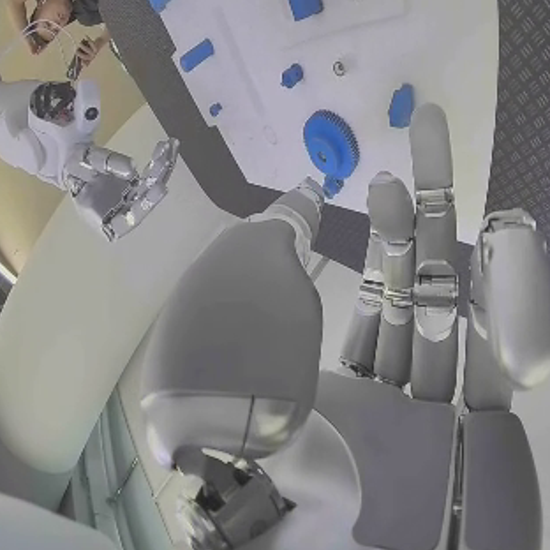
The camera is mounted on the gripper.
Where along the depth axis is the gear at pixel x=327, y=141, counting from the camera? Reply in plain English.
199 mm or so.
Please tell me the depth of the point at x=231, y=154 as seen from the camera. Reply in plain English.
Its depth is about 414 mm.
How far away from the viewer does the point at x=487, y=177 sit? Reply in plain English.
Somewhere near 121 mm.
